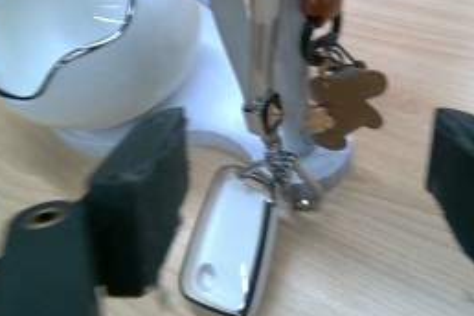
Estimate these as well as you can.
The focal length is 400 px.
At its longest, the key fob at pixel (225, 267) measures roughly 59 millimetres.
